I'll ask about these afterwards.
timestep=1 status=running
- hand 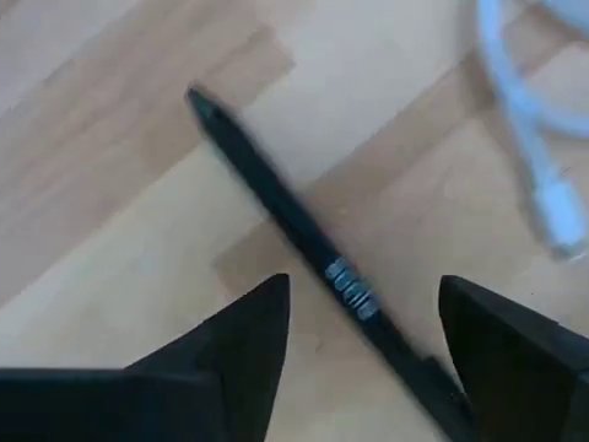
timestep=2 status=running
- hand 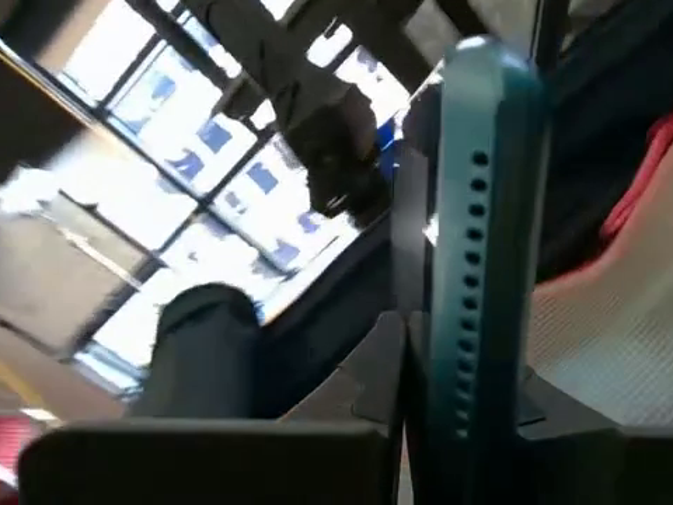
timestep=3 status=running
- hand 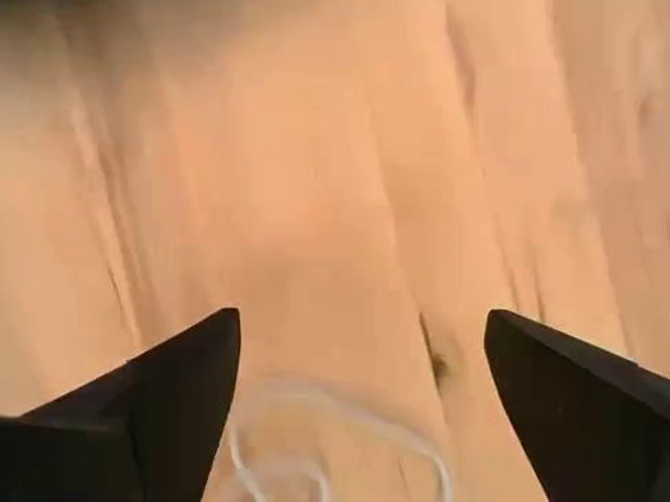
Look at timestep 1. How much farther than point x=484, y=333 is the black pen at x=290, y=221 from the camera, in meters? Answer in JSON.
{"estimate_m": 0.041}
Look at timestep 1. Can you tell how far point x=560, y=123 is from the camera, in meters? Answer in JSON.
{"estimate_m": 0.105}
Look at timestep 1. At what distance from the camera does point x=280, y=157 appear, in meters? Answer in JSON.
{"estimate_m": 0.113}
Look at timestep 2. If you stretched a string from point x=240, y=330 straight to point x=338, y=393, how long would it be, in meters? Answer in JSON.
{"estimate_m": 0.245}
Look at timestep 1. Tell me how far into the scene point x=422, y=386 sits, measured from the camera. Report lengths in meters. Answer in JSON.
{"estimate_m": 0.112}
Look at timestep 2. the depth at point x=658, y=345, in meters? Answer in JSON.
{"estimate_m": 0.179}
